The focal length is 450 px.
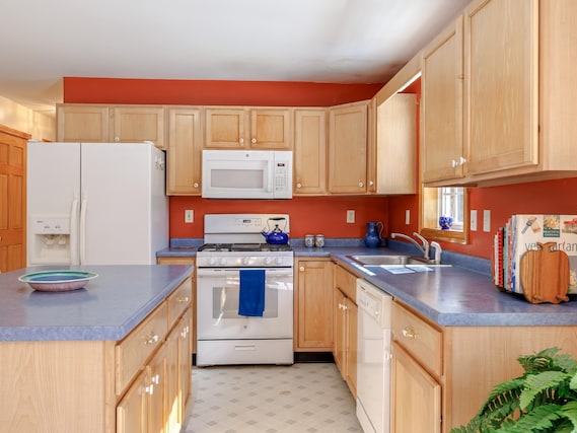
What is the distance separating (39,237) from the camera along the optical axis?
3.26 meters

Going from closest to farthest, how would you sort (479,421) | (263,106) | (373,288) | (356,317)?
(479,421)
(373,288)
(356,317)
(263,106)

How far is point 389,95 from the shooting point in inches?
123

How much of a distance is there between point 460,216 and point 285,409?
1.68 meters

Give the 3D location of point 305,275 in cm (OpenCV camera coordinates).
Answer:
(14, 47, 356)

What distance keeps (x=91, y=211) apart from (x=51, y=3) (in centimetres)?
137

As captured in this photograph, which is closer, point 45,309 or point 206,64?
point 45,309

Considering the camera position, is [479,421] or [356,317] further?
[356,317]

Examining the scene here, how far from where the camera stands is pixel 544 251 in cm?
158

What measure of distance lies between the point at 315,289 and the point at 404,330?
179cm

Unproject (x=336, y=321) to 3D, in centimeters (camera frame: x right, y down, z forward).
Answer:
(36, 79, 333)

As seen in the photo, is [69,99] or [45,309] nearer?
[45,309]

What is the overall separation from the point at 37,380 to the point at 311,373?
2453 mm

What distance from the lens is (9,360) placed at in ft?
3.98

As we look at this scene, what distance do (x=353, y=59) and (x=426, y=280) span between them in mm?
2095

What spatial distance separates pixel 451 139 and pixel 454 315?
917 mm

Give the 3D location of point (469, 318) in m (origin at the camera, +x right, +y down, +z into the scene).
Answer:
(0.58, 0.33, 1.42)

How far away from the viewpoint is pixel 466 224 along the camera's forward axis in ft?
8.48

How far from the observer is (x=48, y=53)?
343 cm

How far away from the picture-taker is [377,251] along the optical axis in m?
3.55

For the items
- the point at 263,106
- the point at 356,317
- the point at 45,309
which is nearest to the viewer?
the point at 45,309

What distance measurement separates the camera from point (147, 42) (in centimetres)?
317

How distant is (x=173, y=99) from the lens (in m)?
4.04
